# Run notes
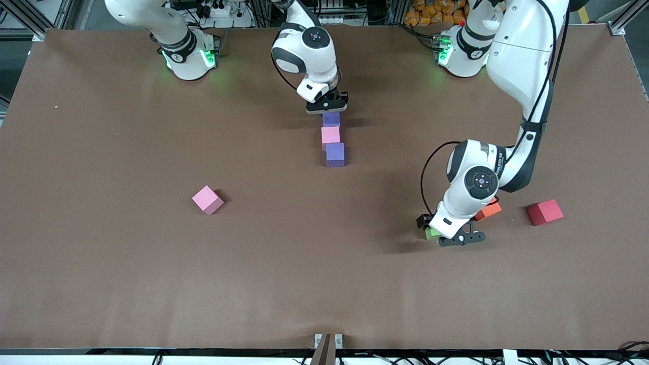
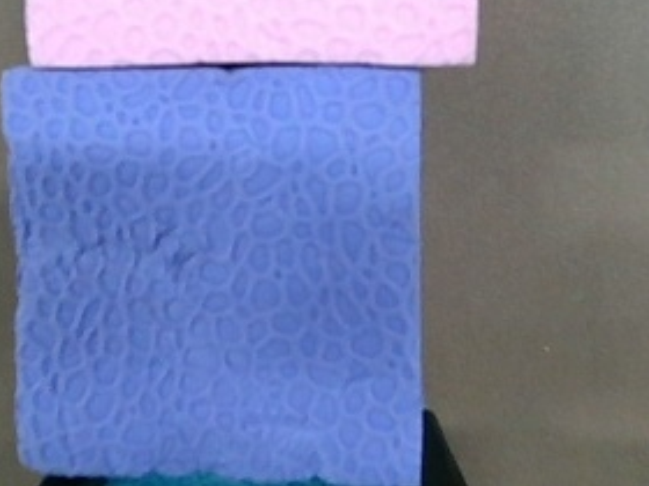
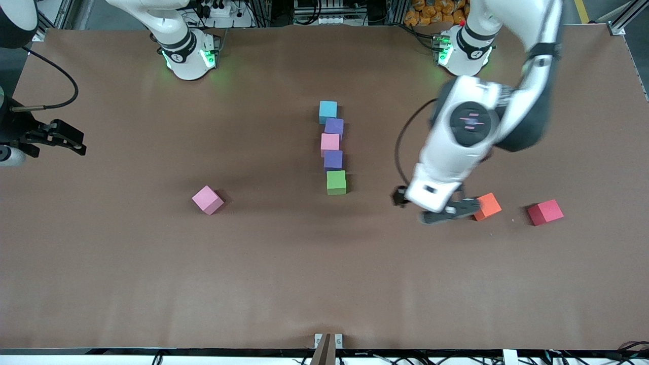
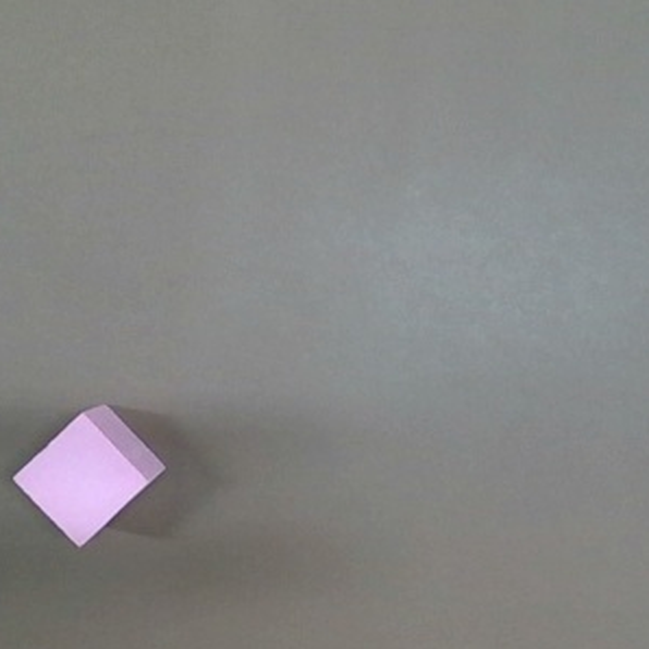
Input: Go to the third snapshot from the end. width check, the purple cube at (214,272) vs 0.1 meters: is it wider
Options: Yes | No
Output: No
